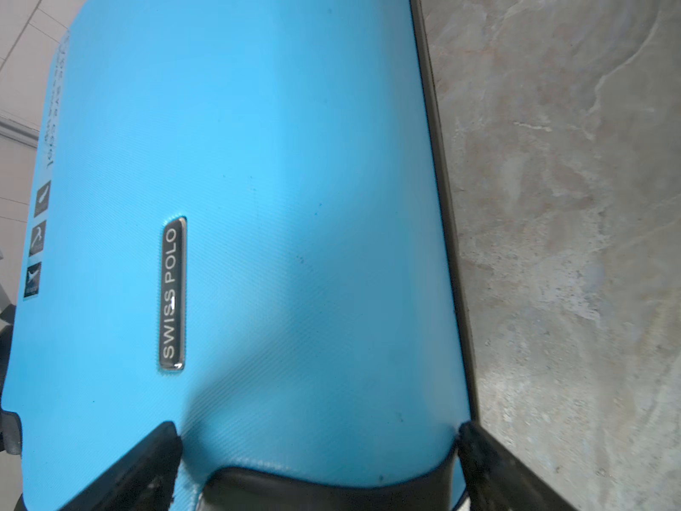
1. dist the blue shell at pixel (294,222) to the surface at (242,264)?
2.2 cm
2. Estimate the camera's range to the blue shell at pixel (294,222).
8.7 cm
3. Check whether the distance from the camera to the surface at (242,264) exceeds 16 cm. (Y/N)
N
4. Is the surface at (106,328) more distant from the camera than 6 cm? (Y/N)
Y
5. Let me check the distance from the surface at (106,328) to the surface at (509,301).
26.9 cm
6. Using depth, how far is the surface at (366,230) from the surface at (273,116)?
4.8 cm
